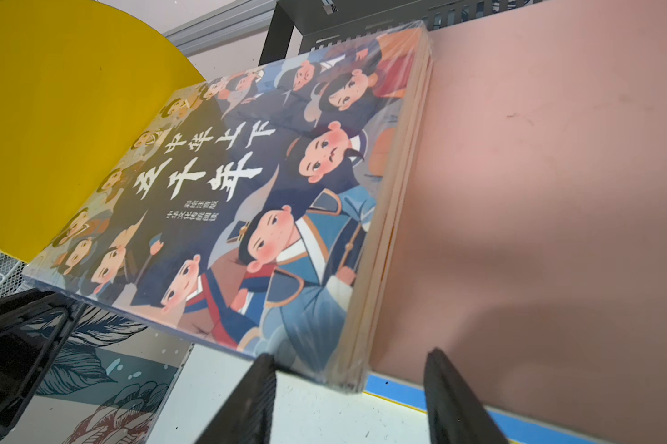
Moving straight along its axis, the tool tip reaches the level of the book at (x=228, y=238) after 6 cm.
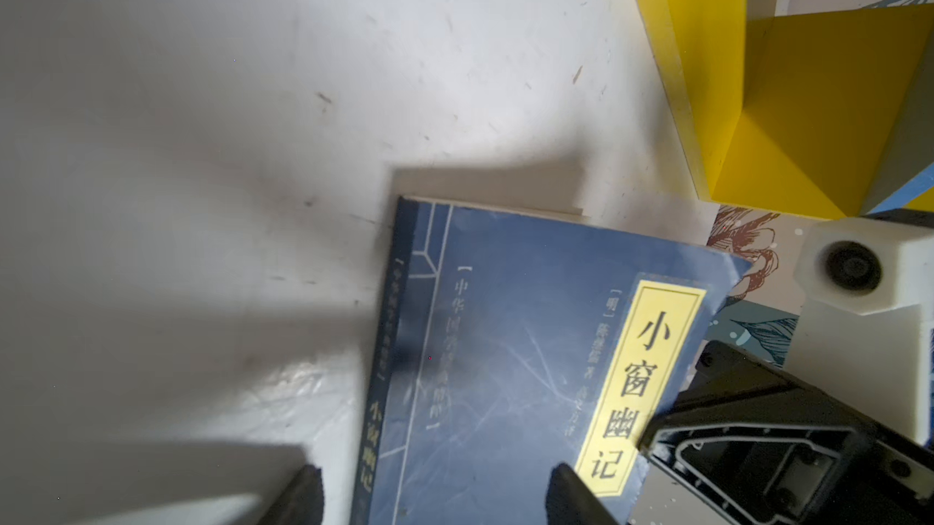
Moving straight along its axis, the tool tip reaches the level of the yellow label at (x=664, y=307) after 5 cm.
